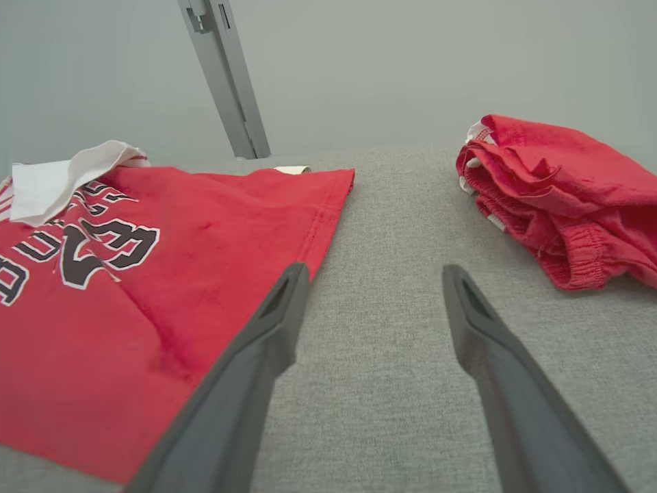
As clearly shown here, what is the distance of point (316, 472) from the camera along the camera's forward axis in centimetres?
14.7

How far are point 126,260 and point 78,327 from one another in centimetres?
5.9

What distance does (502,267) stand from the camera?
21.3cm

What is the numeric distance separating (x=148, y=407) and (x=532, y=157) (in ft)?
0.89

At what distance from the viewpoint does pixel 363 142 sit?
68.6cm

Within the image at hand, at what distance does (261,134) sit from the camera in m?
0.69

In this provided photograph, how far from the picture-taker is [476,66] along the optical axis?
1.909 ft

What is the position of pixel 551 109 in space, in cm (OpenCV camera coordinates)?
(43.9, -27.1, 62.2)

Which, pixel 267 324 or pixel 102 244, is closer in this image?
pixel 267 324

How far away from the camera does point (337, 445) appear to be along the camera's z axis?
153 millimetres

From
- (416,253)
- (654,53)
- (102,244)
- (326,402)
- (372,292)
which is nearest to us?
(326,402)

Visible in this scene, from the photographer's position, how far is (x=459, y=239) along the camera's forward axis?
0.24 meters

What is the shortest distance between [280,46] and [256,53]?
42 mm

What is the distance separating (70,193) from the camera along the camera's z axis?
339 mm

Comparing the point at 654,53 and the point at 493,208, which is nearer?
the point at 493,208

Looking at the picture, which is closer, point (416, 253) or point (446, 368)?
point (446, 368)

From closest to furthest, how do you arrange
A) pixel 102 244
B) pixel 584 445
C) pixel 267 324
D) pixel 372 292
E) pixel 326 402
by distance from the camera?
pixel 584 445 → pixel 267 324 → pixel 326 402 → pixel 372 292 → pixel 102 244

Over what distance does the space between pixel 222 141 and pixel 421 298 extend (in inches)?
24.19

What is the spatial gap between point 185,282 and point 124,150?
19.4 centimetres

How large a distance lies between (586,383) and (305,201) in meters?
0.21

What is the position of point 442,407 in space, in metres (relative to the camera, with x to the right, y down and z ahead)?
(0.054, 0.077, 0.156)

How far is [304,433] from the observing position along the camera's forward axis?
15.9 centimetres

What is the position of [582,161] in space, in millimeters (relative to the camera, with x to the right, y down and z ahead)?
(165, -56, 204)
